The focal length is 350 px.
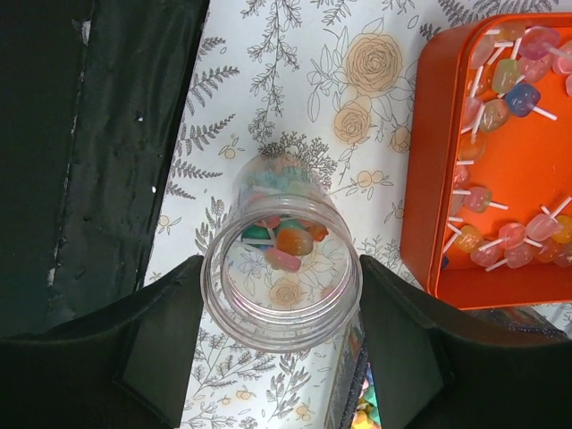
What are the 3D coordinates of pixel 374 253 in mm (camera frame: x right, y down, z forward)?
(72, 29, 289)

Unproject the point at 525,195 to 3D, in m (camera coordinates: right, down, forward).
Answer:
(0.191, -0.018, 0.277)

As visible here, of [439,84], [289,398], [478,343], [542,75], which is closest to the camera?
[478,343]

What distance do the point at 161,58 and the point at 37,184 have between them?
0.420 feet

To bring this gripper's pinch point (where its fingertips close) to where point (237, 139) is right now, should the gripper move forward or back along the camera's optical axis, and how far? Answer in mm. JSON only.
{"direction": "forward", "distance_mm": 100}

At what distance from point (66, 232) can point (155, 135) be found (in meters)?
0.10

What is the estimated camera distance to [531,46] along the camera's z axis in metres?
0.22

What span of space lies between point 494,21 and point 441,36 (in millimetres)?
44

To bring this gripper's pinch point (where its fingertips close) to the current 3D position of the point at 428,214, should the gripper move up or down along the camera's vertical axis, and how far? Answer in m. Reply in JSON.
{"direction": "up", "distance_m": 0.022}

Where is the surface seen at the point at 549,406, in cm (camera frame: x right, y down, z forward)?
(3.4, 2.4, 4.5)

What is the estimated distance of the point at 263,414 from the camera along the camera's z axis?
346mm

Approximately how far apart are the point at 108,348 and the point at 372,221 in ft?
0.78

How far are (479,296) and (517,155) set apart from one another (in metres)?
0.11

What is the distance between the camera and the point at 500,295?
256 mm

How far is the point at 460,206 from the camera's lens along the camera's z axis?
27.2 centimetres

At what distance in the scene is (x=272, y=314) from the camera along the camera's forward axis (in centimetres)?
16.3

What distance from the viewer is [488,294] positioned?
10.17 inches

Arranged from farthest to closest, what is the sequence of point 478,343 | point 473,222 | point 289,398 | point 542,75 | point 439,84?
1. point 289,398
2. point 473,222
3. point 542,75
4. point 439,84
5. point 478,343

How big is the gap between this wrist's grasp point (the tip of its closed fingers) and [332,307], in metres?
0.03

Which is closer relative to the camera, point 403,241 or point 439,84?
point 439,84

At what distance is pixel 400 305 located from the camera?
92 mm

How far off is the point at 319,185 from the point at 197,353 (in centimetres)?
18.7

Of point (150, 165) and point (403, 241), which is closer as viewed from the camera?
point (150, 165)

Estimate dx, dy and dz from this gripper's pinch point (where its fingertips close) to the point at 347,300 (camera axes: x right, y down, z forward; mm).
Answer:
(28, 17, 3)

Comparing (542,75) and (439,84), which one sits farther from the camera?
(542,75)

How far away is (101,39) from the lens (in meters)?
0.22

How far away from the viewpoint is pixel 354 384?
0.28m
